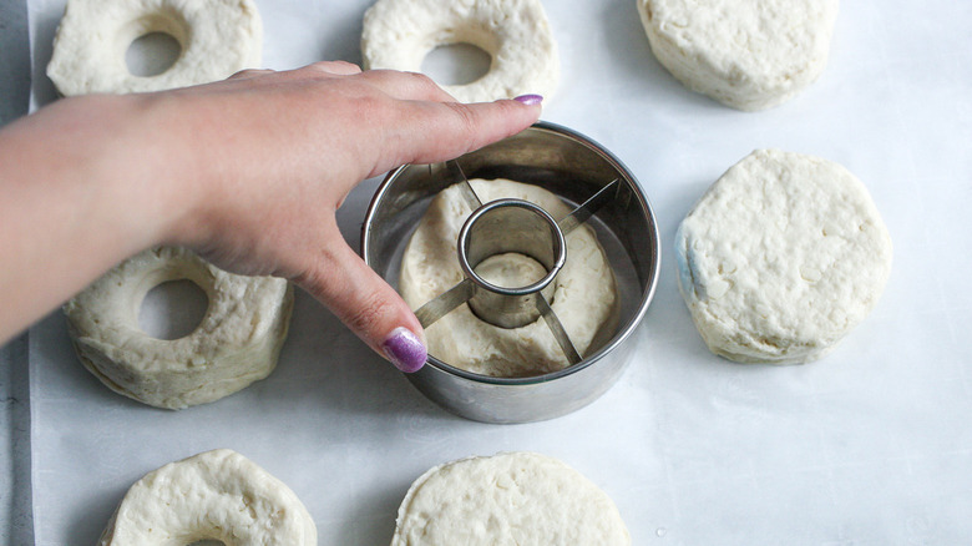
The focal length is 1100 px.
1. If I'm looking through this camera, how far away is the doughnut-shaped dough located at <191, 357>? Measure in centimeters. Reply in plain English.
In camera coordinates, the doughnut-shaped dough located at <191, 357> has a depth of 32.7 centimeters.
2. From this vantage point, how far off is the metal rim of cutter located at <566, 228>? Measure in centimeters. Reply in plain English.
In camera coordinates, the metal rim of cutter located at <566, 228> has a depth of 33.9 centimeters.
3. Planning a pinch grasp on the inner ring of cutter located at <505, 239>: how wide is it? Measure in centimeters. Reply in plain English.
The span of the inner ring of cutter located at <505, 239> from edge to edge is 3.3 centimeters.
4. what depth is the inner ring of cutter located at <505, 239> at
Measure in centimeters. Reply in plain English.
The inner ring of cutter located at <505, 239> is at a depth of 35.1 centimeters.
